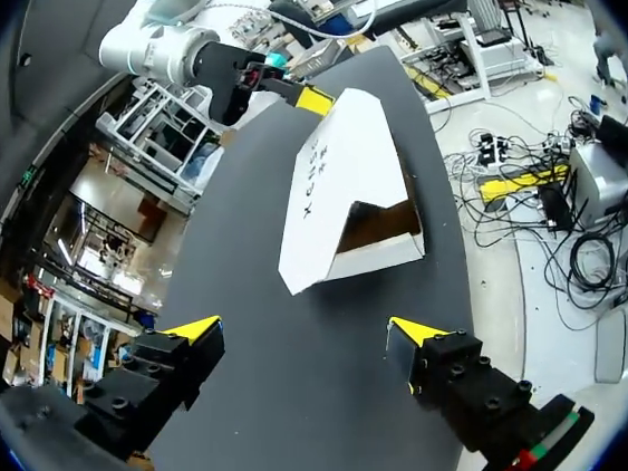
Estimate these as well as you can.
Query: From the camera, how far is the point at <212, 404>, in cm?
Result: I'd estimate 25.9 cm.
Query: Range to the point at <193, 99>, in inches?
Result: Depth: 129.1 in.
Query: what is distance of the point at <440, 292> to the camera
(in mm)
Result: About 175 mm from the camera.
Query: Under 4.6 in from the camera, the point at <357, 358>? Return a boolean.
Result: false
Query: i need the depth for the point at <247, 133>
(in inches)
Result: Estimated at 28.7 in.
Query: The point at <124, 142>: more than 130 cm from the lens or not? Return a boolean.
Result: true
